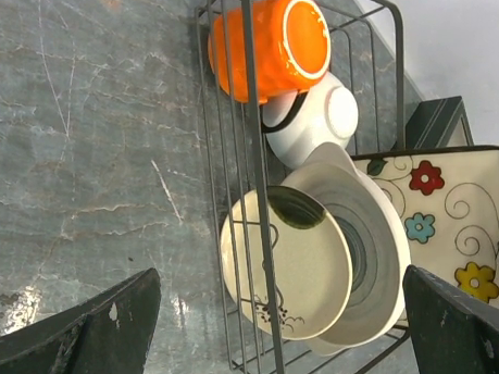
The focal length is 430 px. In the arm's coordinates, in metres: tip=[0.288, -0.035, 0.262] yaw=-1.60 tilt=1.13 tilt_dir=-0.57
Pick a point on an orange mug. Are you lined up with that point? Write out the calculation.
Orange mug: pixel (290, 27)
Spot straight below the gripper: (39, 249)
Gap right in the image ~ 0.158 m
Gap up in the image ~ 0.185 m
Image right, in the arm's axes = (cos(yaw), sin(yaw)) = (cos(-1.60), sin(-1.60)) = (-0.029, -1.000)
Image up, in the arm's axes = (-sin(yaw), cos(yaw)) = (1.000, -0.029)
Move = gap right * image right + gap up * image up = 0.158 * (-0.029, -1.000) + 0.185 * (1.000, -0.029) = (0.180, -0.163) m
Target = tip + move = (0.288, -0.035) + (0.180, -0.163) = (0.468, -0.198) m
Length of the move = sqrt(0.180**2 + (-0.163)**2) = 0.243 m
Lined up (within 0.02 m)? 0.243 >= 0.02, so no
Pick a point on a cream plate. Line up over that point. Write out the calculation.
Cream plate: pixel (309, 245)
Spot straight below the gripper: (39, 249)
Gap right in the image ~ 0.191 m
Gap up in the image ~ 0.000 m
Image right, in the arm's axes = (cos(yaw), sin(yaw)) = (cos(-1.60), sin(-1.60)) = (-0.029, -1.000)
Image up, in the arm's axes = (-sin(yaw), cos(yaw)) = (1.000, -0.029)
Move = gap right * image right + gap up * image up = 0.191 * (-0.029, -1.000) + 0.000 * (1.000, -0.029) = (-0.006, -0.191) m
Target = tip + move = (0.288, -0.035) + (-0.006, -0.191) = (0.282, -0.226) m
Length of the move = sqrt((-0.006)**2 + (-0.191)**2) = 0.191 m
Lined up to begin with (within 0.02 m)? 0.191 >= 0.02, so no
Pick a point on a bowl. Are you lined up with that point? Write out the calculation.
Bowl: pixel (362, 210)
Spot straight below the gripper: (39, 249)
Gap right in the image ~ 0.213 m
Gap up in the image ~ 0.030 m
Image right, in the arm's axes = (cos(yaw), sin(yaw)) = (cos(-1.60), sin(-1.60)) = (-0.029, -1.000)
Image up, in the arm's axes = (-sin(yaw), cos(yaw)) = (1.000, -0.029)
Move = gap right * image right + gap up * image up = 0.213 * (-0.029, -1.000) + 0.030 * (1.000, -0.029) = (0.024, -0.214) m
Target = tip + move = (0.288, -0.035) + (0.024, -0.214) = (0.312, -0.249) m
Length of the move = sqrt(0.024**2 + (-0.214)**2) = 0.215 m
Lined up (within 0.02 m)? 0.215 >= 0.02, so no
